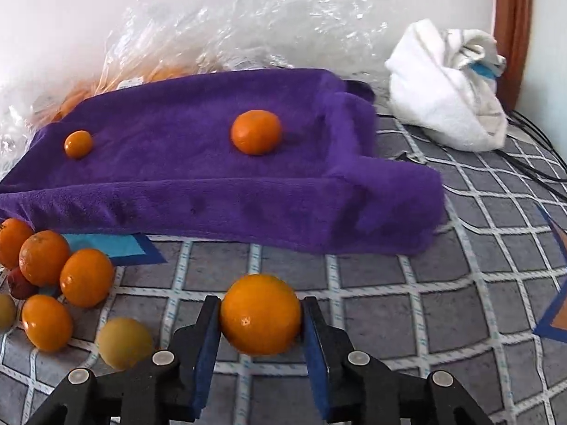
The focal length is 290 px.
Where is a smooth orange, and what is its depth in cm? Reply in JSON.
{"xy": [261, 310], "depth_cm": 9.9}
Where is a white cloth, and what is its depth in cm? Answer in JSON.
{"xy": [438, 94], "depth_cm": 19.0}
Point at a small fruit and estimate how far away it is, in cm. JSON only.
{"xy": [45, 318], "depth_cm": 11.8}
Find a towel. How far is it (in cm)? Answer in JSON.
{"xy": [163, 168], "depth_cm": 22.3}
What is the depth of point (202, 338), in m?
0.086
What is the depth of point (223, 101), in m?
0.296
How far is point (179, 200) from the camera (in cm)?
15.8
